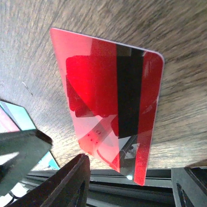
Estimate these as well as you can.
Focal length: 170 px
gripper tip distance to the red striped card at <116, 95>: 4.6cm
